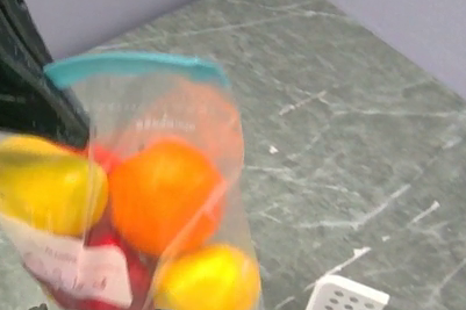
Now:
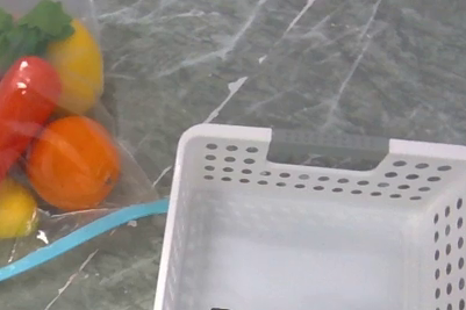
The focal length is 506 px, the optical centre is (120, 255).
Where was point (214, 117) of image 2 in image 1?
[337, 271]
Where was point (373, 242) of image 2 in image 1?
out of view
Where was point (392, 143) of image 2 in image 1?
out of view
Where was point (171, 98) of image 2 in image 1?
[306, 245]
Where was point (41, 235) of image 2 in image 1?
out of view
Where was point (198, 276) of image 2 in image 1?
out of view
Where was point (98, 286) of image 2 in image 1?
out of view
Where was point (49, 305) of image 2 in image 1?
out of view
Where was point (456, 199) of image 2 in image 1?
out of view
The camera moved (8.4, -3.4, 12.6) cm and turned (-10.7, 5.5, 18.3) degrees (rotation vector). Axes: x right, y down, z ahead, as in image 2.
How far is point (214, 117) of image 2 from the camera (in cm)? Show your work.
In image 1: (337, 271)
Lens distortion: small
Without the rotation = (337, 271) rotated by (10.7, -5.5, -18.3) degrees = (266, 117)
Shift in x = 266 − 214 = 52 px
Pixels from centre = 266 − 120 = 146 px
Depth = (focal length × move right − pixels from centre × move ahead) ÷ shift = (506 × 8.4 − 146 × 12.6) ÷ 52 = (4250.4 − 1839.6) ÷ 52 = 2410.8 ÷ 52 = 46.4 cm
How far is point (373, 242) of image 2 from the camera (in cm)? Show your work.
In image 1: out of view, so can't triangulate
Depth by eye ≈ 40.8 cm
